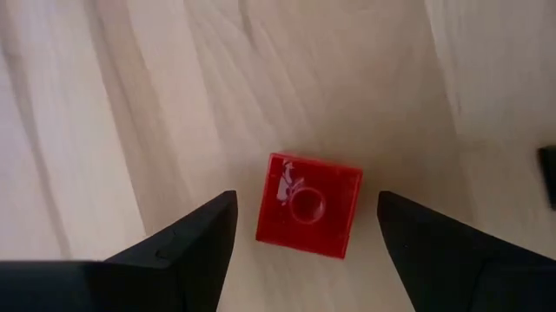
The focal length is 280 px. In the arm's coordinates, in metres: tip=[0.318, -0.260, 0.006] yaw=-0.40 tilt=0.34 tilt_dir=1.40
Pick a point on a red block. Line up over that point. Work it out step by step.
Red block: at (309, 206)
Going straight down, the gripper lands at: (306, 207)
Offset right in the image ~ 0.001 m
Offset up in the image ~ 0.003 m
Image right, in the arm's axes = (cos(yaw), sin(yaw)) = (cos(-0.40), sin(-0.40)) = (0.921, -0.389)
Image up, in the arm's axes = (-sin(yaw), cos(yaw)) = (0.389, 0.921)
Move = offset right * image right + offset up * image up = 0.001 * (0.921, -0.389) + 0.003 * (0.389, 0.921) = (0.002, 0.002) m
Target = tip + move = (0.318, -0.260) + (0.002, 0.002) = (0.320, -0.258) m
Length of the move = sqrt(0.002**2 + 0.002**2) = 0.003 m
Already lined up (within 0.02 m)? 0.003 < 0.02, so yes
